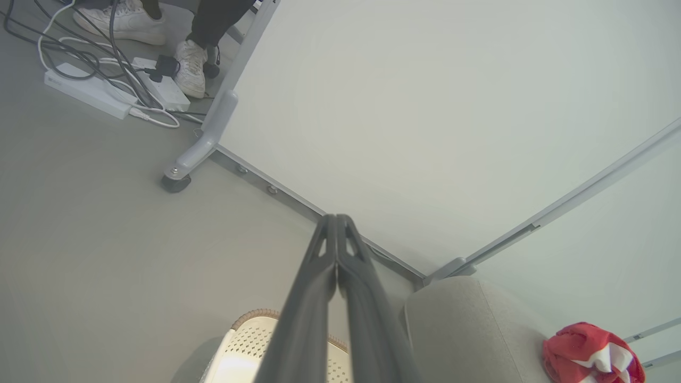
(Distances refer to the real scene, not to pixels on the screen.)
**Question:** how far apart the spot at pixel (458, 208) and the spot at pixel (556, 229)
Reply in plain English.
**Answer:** The direct distance between the spot at pixel (458, 208) and the spot at pixel (556, 229) works out to 0.380 metres.

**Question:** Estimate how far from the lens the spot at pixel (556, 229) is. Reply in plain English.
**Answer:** In camera coordinates, the spot at pixel (556, 229) has a depth of 0.902 metres.

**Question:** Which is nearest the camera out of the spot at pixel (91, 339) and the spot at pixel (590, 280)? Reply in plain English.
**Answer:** The nearer to the camera, of the spot at pixel (91, 339) and the spot at pixel (590, 280), is the spot at pixel (91, 339).

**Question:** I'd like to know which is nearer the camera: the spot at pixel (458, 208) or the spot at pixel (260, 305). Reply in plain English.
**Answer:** The spot at pixel (458, 208) and the spot at pixel (260, 305) differ in depth, and the closer of them is the spot at pixel (260, 305).

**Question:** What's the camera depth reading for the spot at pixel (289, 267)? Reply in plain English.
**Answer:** From where the picture was taken, the spot at pixel (289, 267) is about 0.751 metres away.

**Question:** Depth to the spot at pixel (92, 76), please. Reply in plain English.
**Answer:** From the lens, the spot at pixel (92, 76) is about 0.696 metres away.

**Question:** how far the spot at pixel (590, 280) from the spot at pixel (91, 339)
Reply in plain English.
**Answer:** The vector from the spot at pixel (590, 280) to the spot at pixel (91, 339) has a length of 1.604 metres.

